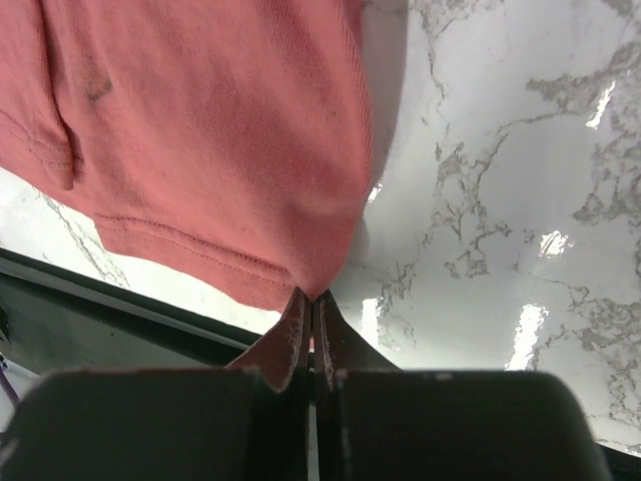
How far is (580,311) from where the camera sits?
109 mm

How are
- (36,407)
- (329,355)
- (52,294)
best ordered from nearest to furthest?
(36,407), (329,355), (52,294)

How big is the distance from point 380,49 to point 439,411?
91mm

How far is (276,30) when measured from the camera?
0.331ft

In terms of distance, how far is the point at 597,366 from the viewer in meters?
0.115

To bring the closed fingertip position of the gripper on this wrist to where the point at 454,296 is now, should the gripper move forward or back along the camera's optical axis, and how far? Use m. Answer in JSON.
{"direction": "back", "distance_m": 0.024}

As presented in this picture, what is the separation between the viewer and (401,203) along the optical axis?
117 mm

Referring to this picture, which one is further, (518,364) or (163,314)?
(163,314)

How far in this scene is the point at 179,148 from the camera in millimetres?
131

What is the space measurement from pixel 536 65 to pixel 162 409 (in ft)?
0.317

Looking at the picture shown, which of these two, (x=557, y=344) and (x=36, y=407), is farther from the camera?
(x=557, y=344)

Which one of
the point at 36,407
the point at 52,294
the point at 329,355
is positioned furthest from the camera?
the point at 52,294

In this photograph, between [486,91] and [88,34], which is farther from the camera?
[88,34]

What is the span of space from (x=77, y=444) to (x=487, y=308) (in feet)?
0.382

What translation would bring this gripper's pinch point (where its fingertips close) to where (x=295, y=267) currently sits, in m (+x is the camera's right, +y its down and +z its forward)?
(-0.006, -0.012, -0.017)

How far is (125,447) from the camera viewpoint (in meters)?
0.030

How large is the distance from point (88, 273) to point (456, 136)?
0.721 feet

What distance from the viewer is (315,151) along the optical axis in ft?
0.377

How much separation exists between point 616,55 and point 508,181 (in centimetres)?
3.3

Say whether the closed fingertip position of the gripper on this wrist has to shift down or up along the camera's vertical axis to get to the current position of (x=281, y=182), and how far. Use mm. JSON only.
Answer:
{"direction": "up", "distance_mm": 39}

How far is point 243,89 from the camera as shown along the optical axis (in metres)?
0.114

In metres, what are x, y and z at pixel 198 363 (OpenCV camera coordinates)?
(-0.067, 0.068, 0.219)

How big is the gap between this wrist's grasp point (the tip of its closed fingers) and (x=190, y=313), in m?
0.087

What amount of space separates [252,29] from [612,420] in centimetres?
15.9

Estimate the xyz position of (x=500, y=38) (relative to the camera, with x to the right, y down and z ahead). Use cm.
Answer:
(4.0, -4.5, 8.6)

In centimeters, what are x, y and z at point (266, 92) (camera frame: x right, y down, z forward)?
(-1.5, -4.2, 11.2)

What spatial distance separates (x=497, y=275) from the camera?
0.115m
